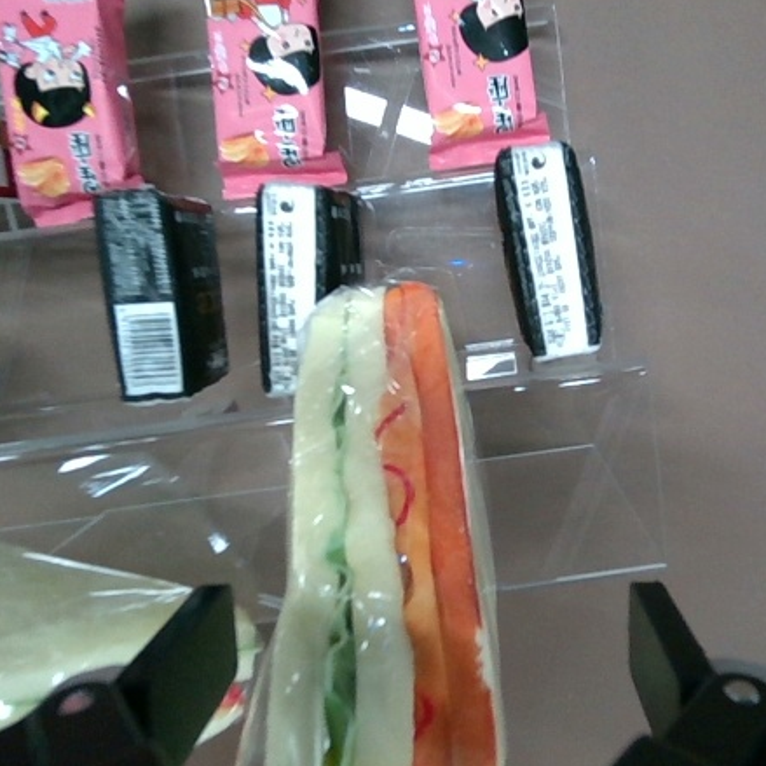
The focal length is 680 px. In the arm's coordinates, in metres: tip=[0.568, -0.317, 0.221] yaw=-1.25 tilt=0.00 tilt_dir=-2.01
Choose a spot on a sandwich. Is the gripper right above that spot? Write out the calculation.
Sandwich: at (395, 550)
Where the gripper would land: (440, 570)
Offset right in the picture: about -0.011 m
Offset up in the picture: about 0.004 m
Picture right, in the arm's axes = (cos(yaw), sin(yaw)) = (cos(-1.25), sin(-1.25)) = (0.315, -0.949)
Picture up, in the arm's axes = (-sin(yaw), cos(yaw)) = (0.949, 0.315)
Move = offset right * picture right + offset up * picture up = -0.011 * (0.315, -0.949) + 0.004 * (0.949, 0.315) = (0.000, 0.012) m
Target = tip + move = (0.568, -0.317) + (0.000, 0.012) = (0.568, -0.305) m
Distance to move = sqrt(0.000^2 + 0.012^2) = 0.012 m
Lined up (within 0.02 m)? 0.012 < 0.02, so yes
